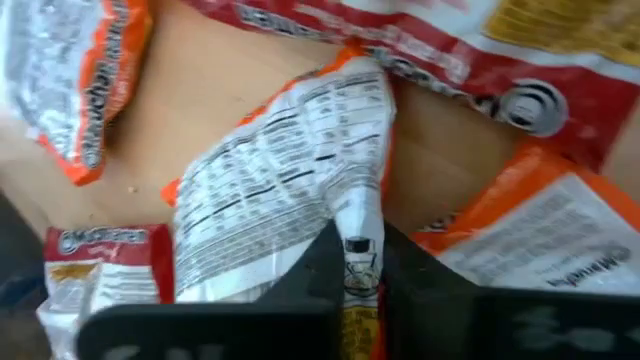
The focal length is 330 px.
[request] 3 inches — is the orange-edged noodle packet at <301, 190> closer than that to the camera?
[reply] Nope.
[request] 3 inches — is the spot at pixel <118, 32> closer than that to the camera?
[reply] Nope.
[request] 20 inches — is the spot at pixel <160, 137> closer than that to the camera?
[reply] Yep.
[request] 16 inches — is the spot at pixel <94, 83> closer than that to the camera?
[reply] Yep.
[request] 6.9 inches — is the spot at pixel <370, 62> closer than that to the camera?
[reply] Yep.
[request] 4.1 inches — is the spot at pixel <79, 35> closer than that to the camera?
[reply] Nope.
